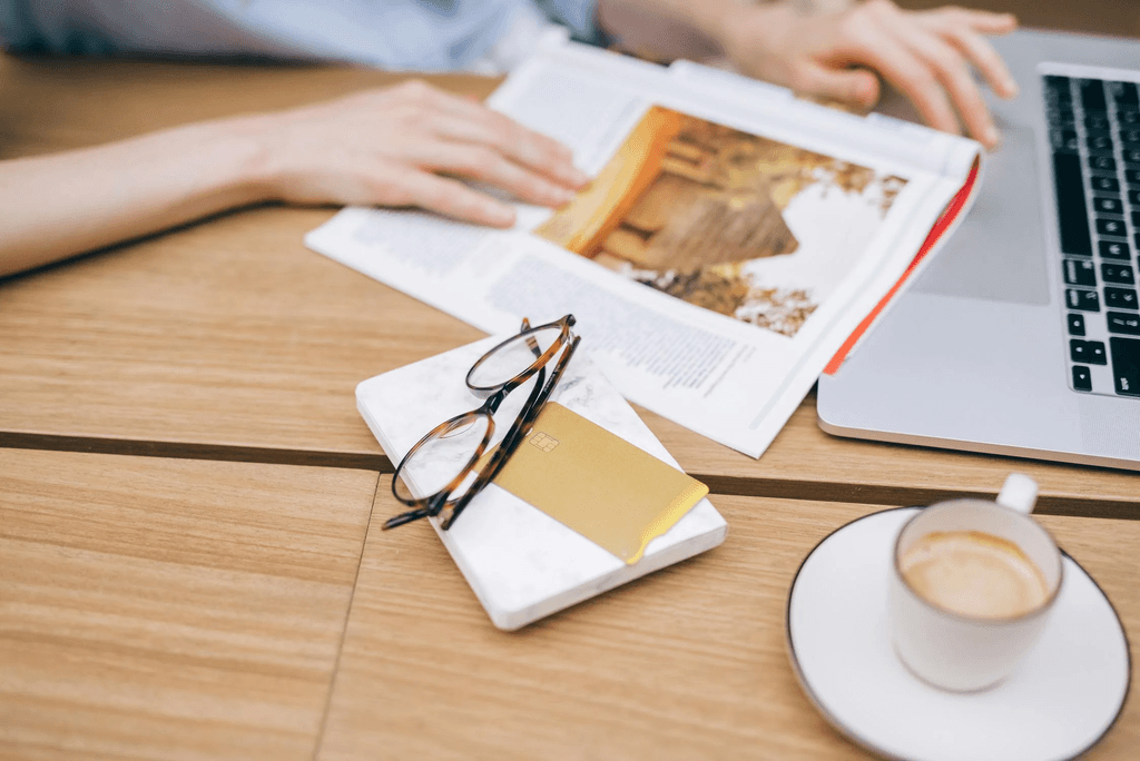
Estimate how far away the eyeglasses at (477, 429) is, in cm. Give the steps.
Edge pixels: (563, 316), (406, 523)
Real size ≈ 15.7 cm
Size in pixels = sqrt((563 - 406)^2 + (523 - 316)^2) = 260 px
Focal length ≈ 820 px
Depth = focal length * real size / size in pixels = 820 * 15.7 / 260 = 49.5 cm
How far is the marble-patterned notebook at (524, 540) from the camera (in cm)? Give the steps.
Edge pixels: (461, 346), (615, 588)
Real size ≈ 15.8 cm
Size in pixels = sqrt((615 - 461)^2 + (588 - 346)^2) = 287 px
Depth = focal length * real size / size in pixels = 820 * 15.8 / 287 = 45.1 cm
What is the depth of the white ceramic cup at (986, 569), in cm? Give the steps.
Edge pixels: (971, 499), (971, 691)
Real size ≈ 8.6 cm
Size in pixels = 691 - 499 = 192 px
Depth = focal length * real size / size in pixels = 820 * 8.6 / 192 = 36.7 cm
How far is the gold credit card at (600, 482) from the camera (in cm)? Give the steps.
Edge pixels: (525, 439), (671, 527)
Real size ≈ 9.8 cm
Size in pixels = sqrt((671 - 525)^2 + (527 - 439)^2) = 170 px
Depth = focal length * real size / size in pixels = 820 * 9.8 / 170 = 47.3 cm
